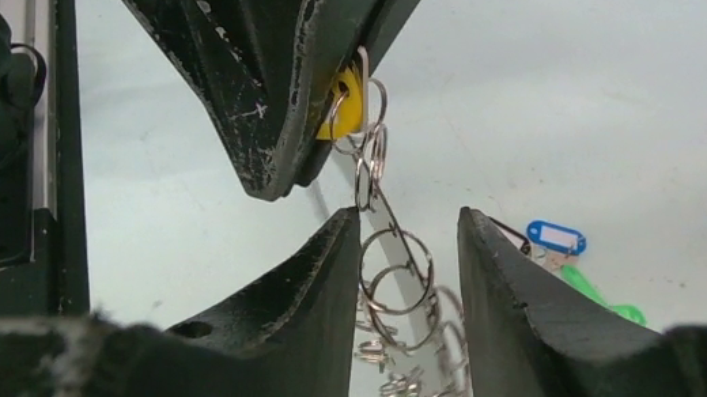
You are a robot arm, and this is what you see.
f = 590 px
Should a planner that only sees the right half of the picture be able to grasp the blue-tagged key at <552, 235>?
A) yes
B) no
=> A
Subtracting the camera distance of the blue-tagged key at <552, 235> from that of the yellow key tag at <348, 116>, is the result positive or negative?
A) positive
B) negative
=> B
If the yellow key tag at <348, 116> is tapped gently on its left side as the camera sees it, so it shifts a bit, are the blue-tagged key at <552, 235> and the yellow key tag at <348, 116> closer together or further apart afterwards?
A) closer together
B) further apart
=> A
